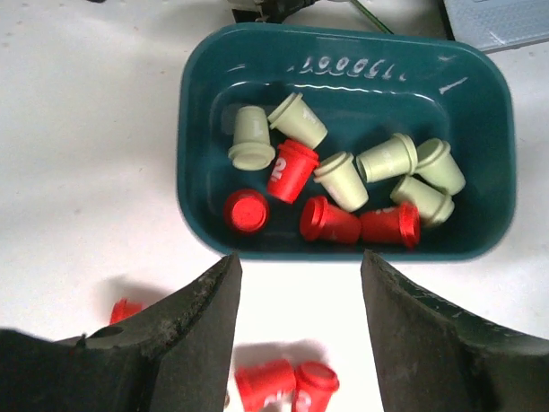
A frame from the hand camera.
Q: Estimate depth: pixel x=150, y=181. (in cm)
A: approx. 29.1 cm
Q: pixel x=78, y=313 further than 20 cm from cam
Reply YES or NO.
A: YES
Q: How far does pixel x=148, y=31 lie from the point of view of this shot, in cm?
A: approx. 30.2 cm
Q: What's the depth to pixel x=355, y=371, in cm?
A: approx. 29.6 cm
